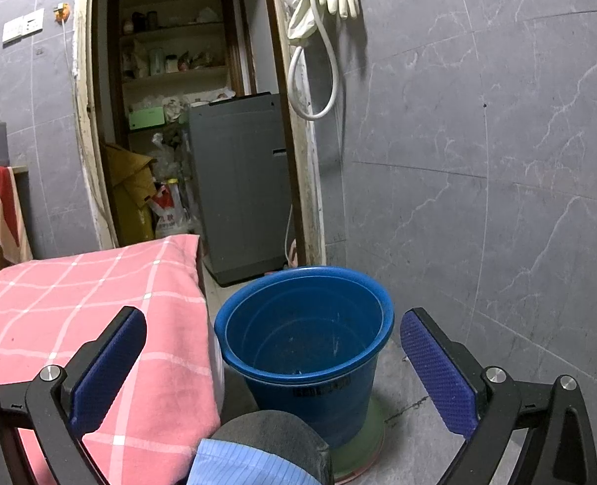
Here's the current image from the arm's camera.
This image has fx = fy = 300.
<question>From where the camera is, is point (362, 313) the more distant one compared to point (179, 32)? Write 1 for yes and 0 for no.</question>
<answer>0</answer>
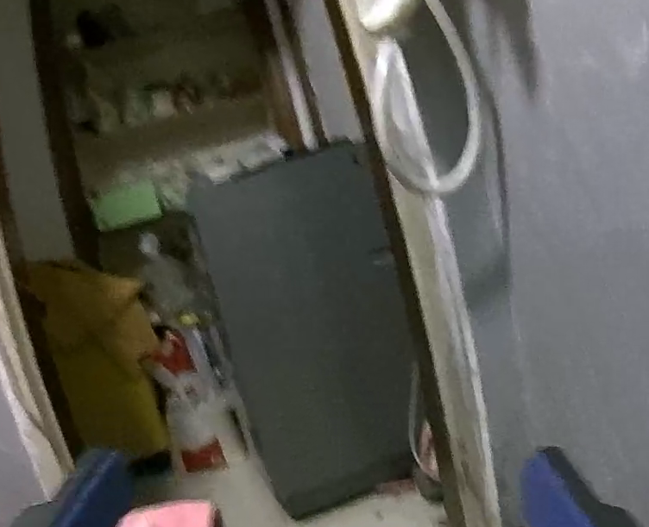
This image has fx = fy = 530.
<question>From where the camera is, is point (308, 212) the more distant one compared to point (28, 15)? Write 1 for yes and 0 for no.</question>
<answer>0</answer>
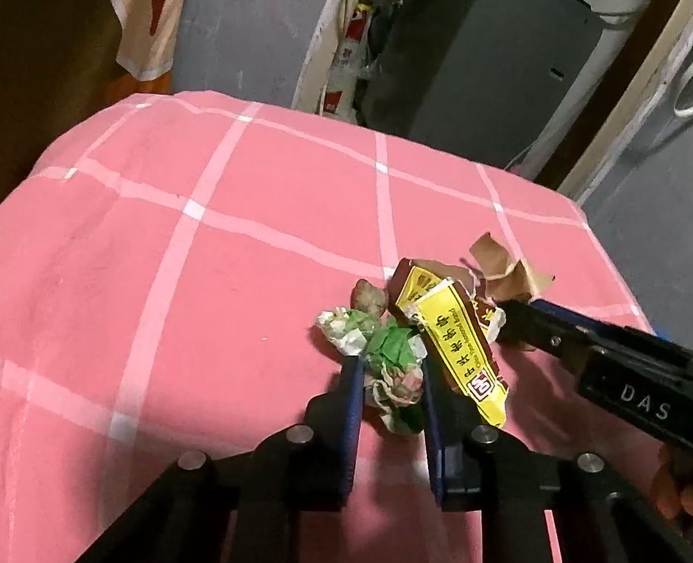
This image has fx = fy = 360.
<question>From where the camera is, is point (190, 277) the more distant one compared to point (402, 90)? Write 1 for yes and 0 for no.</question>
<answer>0</answer>
